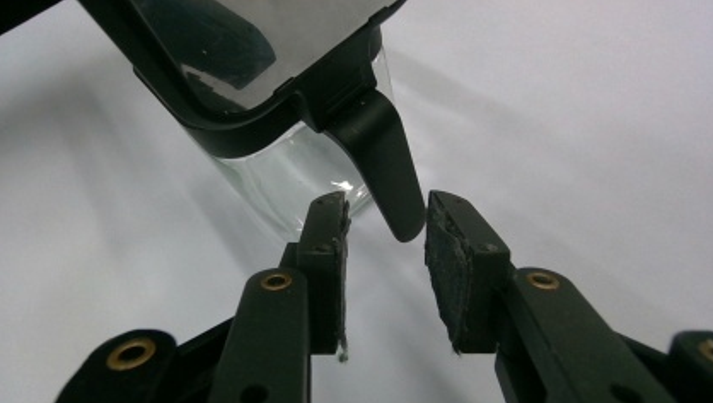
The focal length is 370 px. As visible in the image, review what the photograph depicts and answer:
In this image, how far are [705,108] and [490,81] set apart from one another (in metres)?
0.091

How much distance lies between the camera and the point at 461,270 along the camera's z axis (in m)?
0.077

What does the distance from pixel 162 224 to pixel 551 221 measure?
0.189 metres

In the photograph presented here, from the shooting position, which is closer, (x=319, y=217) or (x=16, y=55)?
(x=319, y=217)

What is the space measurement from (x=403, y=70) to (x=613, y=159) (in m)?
0.118

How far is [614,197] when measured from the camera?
14.7 cm

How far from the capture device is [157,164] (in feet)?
0.739

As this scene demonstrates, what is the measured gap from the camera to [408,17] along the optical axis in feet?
0.805

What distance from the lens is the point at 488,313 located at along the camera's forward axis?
2.96 inches

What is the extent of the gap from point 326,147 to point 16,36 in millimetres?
417

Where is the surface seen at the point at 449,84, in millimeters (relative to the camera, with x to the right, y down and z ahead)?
(51, -64, 203)

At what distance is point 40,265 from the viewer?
0.665 ft

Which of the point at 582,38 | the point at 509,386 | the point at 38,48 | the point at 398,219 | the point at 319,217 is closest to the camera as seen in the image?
the point at 509,386

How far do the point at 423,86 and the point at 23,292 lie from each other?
0.794 feet

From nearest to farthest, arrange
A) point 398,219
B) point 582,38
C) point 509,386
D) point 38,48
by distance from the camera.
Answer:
point 509,386 < point 398,219 < point 582,38 < point 38,48

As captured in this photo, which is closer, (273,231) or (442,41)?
(273,231)

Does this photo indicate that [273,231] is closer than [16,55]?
Yes

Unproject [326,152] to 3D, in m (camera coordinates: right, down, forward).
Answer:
(-0.016, -0.026, 0.197)

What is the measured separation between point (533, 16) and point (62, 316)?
0.987 ft

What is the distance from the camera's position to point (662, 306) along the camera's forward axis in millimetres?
123

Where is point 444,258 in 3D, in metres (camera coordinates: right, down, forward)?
(0.021, 0.014, 0.089)

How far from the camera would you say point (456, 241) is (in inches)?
3.16

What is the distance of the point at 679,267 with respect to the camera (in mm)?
128
